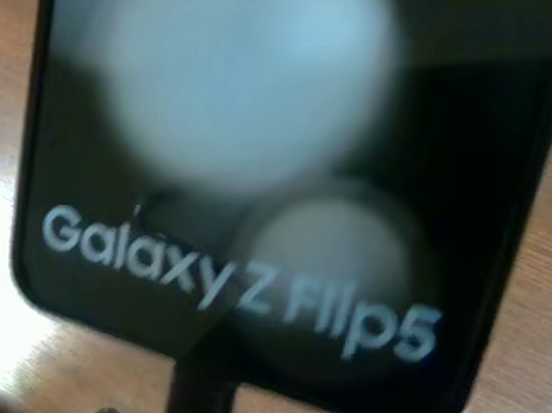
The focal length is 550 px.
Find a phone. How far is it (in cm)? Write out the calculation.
Position in the image: (297, 93)
Edge pixels: (26, 127), (536, 187)
Apparent span = sqrt((536 - 26)^2 + (187 - 127)^2) = 514 px
Physical span: about 6.8 cm
Depth = focal length * physical span / apparent span = 550 * 6.8 / 514 = 7.3 cm
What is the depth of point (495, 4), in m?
0.062
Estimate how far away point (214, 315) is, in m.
0.075
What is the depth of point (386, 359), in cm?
6.9
